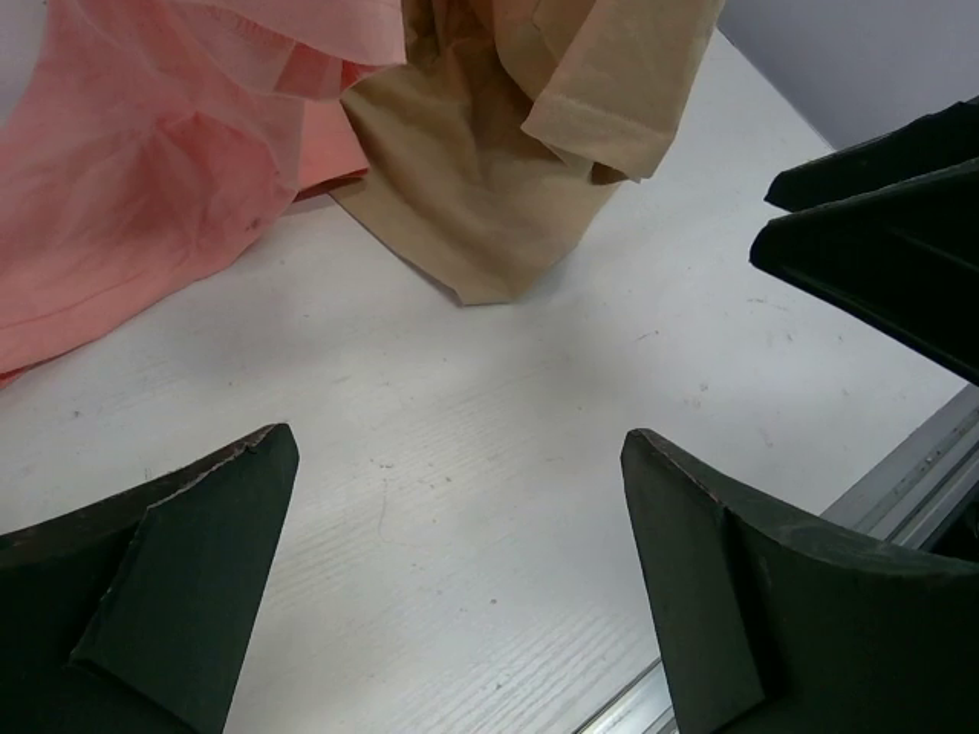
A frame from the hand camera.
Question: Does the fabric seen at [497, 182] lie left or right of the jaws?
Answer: Right.

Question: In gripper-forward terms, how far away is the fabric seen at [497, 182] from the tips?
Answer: 11.3in.

